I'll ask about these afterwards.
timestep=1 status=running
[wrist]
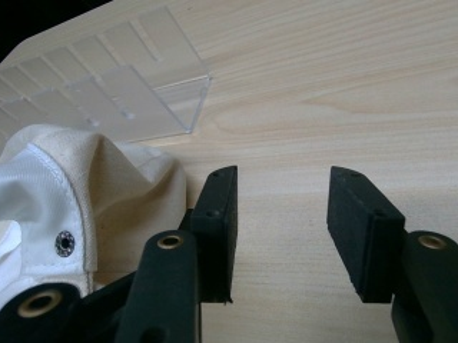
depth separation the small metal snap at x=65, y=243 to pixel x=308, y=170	5.7cm.
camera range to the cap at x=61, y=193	11.6cm.
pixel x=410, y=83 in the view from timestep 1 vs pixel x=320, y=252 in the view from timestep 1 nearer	Pixel x=320, y=252 in the view from timestep 1.
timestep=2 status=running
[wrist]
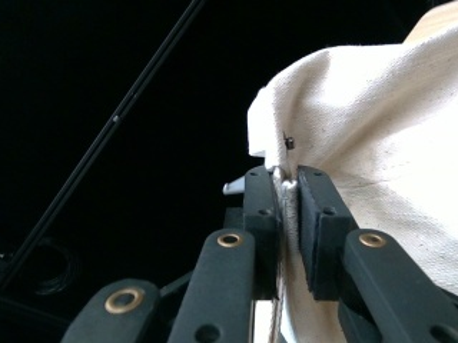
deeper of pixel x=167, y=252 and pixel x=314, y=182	Pixel x=167, y=252.
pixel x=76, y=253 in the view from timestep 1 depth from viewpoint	11.7cm.
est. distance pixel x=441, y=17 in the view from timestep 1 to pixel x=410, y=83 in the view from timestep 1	6.2cm.
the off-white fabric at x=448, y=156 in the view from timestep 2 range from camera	14.5cm.
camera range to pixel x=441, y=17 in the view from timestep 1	19.4cm.
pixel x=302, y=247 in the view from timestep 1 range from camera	15.4cm.
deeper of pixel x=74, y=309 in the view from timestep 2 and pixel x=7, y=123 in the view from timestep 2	Pixel x=74, y=309 in the view from timestep 2.
